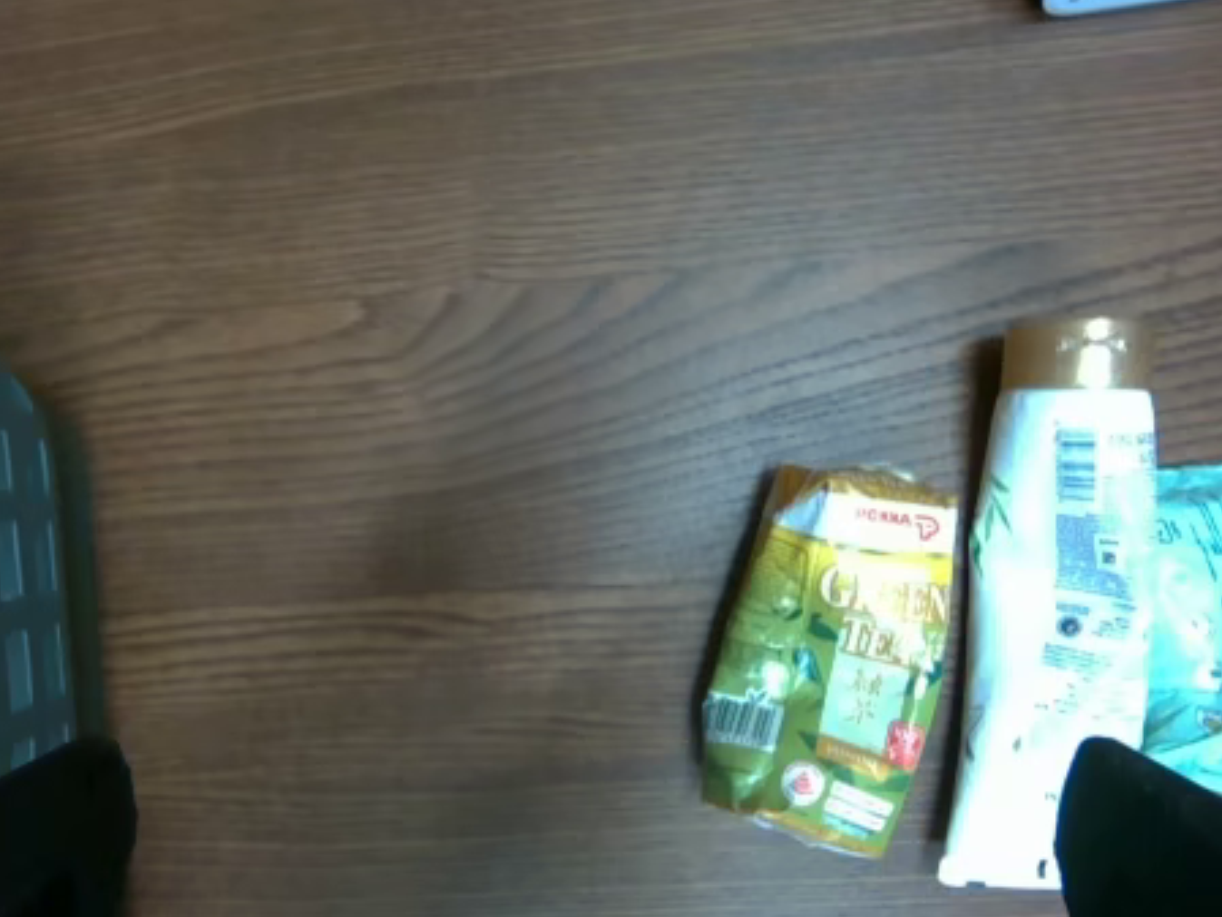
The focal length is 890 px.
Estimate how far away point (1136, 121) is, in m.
0.353
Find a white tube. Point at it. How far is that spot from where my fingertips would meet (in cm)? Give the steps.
Where the fingertips would meet: at (572, 787), depth ≈ 9.5 cm
White tube: at (1070, 474), depth ≈ 30.3 cm
Ahead = object depth − fingertip depth = 30.3 − 9.5 = 20.8 cm
Right of the fingertips ≈ 16.9 cm
Down from the fingertips ≈ -3.4 cm
Distance = √(ahead² + right² + down²) = √(20.8² + 16.9² + (-3.4)²) = 27.0 cm
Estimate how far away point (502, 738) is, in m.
0.353
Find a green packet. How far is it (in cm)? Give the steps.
Location: (823, 700)
Edges: (782, 828), (890, 472)
Size in pixels = √((890 − 782)² + (828 − 472)²) = 372 px
Physical size ≈ 12.8 cm
Depth = focal length × physical size / size in pixels = 890 × 12.8 / 372 = 30.6 cm
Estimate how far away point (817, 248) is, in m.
0.357
